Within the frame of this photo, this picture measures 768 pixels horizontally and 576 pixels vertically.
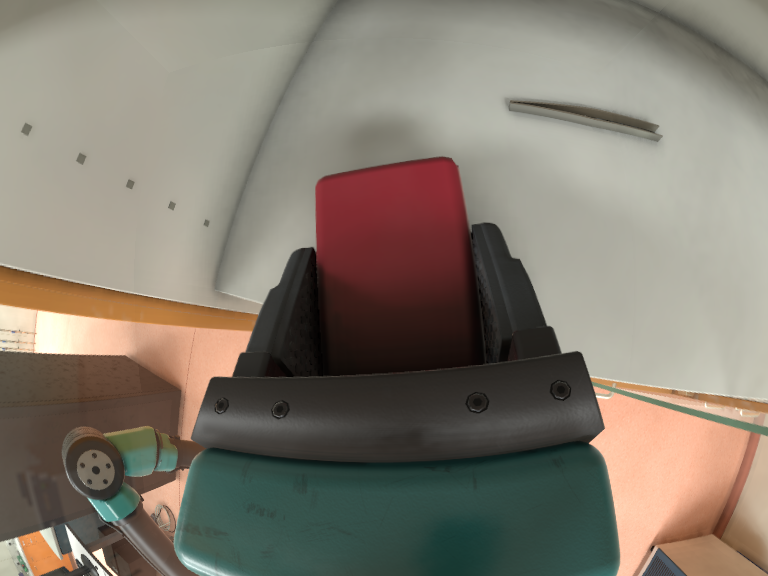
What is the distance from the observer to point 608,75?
168 millimetres

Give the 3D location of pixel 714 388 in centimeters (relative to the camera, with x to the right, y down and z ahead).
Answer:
(22.2, 6.8, 12.3)

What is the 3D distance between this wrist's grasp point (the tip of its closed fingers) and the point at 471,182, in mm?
84

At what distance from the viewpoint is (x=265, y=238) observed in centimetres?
19.5

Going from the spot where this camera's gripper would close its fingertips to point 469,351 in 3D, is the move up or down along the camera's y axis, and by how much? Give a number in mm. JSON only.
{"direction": "down", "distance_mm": 28}

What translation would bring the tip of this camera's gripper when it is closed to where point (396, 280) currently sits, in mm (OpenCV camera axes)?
(-2, 5, -21)

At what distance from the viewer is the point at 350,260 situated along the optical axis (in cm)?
11.4

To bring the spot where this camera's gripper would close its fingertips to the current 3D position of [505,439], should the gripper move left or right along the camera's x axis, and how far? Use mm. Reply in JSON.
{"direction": "right", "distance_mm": 17}

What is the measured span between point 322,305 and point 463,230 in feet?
0.19

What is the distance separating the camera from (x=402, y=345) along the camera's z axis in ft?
0.35

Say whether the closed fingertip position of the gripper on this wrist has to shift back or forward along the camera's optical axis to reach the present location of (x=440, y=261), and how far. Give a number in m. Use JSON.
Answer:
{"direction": "back", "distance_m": 0.023}

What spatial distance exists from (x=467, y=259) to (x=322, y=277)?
0.05m

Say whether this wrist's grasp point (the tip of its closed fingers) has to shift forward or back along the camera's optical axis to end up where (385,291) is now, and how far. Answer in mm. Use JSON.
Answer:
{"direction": "back", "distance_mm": 21}

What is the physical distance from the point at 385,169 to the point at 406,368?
74 mm

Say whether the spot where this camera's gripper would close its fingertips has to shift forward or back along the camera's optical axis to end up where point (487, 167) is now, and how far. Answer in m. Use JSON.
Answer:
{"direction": "forward", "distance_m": 0.044}

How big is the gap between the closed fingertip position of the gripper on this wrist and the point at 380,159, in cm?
9.3

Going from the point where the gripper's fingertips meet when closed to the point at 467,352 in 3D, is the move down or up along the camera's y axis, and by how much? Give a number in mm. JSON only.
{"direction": "down", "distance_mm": 29}

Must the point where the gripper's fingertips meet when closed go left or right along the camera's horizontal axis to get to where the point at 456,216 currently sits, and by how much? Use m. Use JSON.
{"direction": "right", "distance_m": 0.020}

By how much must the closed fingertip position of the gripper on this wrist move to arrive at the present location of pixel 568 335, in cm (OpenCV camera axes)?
(9.5, 3.3, 2.1)

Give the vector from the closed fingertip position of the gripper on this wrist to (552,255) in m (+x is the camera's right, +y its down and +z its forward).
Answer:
(0.088, -0.011, 0.029)
